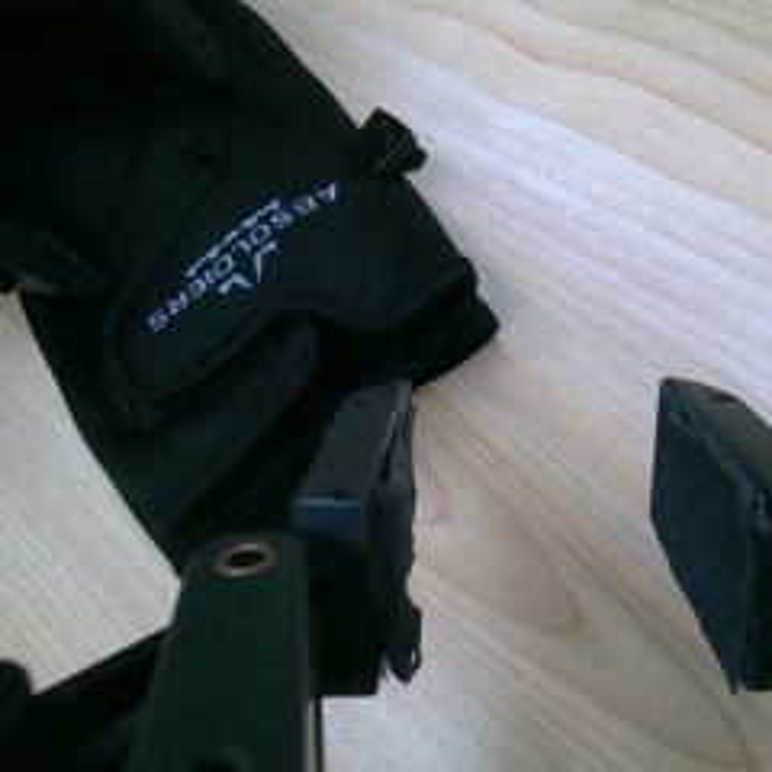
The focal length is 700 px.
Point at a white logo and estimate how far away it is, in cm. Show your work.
Pixel: (236, 258)
Edge pixels: (156, 332), (334, 184)
Apparent size = sqrt((334 - 156)^2 + (332 - 184)^2) = 231 px
True size: about 4.9 cm
Depth = focal length * true size / apparent size = 700 * 4.9 / 231 = 14.8 cm
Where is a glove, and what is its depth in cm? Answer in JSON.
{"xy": [127, 120], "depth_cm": 17.9}
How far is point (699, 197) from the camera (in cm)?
16.9
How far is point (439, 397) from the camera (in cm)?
16.4
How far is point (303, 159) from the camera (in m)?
0.154
